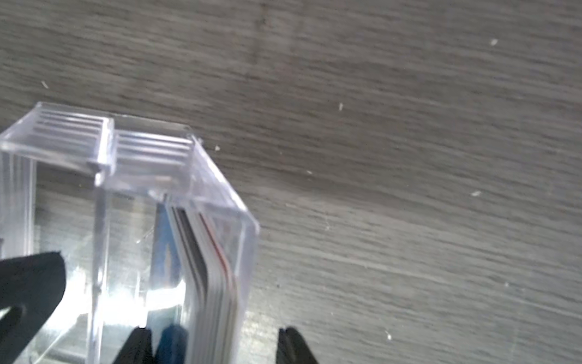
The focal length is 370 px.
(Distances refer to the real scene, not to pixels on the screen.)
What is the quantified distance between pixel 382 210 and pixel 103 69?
0.351ft

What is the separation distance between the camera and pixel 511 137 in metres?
0.133

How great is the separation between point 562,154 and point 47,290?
0.541 ft

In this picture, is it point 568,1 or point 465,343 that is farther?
point 465,343

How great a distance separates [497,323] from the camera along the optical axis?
152 mm

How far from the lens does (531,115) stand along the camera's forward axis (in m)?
0.132

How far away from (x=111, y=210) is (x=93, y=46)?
0.055 metres

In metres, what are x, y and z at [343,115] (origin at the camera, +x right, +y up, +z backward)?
(0.016, 0.021, -0.126)

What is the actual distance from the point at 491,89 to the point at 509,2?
0.025m

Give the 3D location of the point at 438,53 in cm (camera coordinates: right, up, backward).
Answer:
(4.5, 3.9, -12.3)

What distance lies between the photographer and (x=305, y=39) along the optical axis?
0.387 feet

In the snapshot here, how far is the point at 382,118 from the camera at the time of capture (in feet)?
0.419

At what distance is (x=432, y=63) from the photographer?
124 millimetres

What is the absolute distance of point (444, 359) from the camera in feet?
0.508

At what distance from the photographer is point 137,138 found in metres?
0.120

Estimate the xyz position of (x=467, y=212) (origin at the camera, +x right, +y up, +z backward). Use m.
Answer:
(0.057, -0.008, -0.139)

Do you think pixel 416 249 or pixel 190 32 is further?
pixel 416 249

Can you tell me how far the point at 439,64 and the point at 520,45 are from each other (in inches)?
0.94

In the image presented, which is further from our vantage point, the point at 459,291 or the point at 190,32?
the point at 459,291

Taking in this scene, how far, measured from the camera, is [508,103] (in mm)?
130
